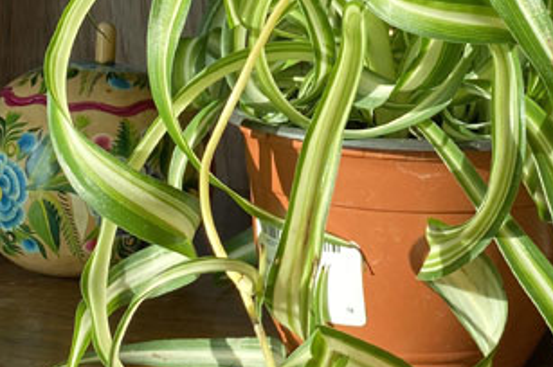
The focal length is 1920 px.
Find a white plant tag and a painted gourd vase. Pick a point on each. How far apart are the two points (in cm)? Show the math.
White plant tag: at (337, 276), depth ~ 92.5 cm
Painted gourd vase: at (35, 170), depth ~ 113.9 cm
Gap across the image ~ 18.8 cm
Depth gap = 113.9 - 92.5 = 21.4 cm
Total distance = sqrt(gap across the image**2 + depth gap**2) = sqrt(18.8**2 + 21.4**2) = 28.5 cm
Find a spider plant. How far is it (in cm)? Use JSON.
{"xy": [406, 56], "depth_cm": 91.1}
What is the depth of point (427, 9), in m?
0.828
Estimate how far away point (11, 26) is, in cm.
139.8
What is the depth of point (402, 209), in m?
0.906
